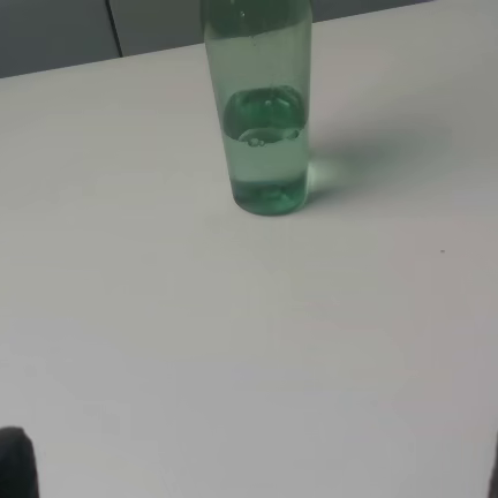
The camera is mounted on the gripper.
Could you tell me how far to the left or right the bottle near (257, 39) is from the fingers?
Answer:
right: 10 millimeters
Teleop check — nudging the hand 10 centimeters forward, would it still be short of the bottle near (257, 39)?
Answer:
yes
